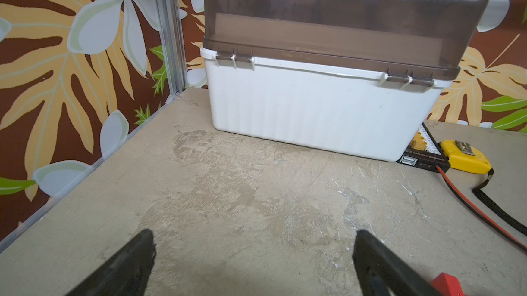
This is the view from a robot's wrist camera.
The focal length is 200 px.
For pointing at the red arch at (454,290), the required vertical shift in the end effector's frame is down.
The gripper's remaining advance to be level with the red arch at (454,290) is 2.7 centimeters.
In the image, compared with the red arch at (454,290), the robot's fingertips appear higher.
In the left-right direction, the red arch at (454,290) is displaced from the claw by 16.1 centimeters to the right.
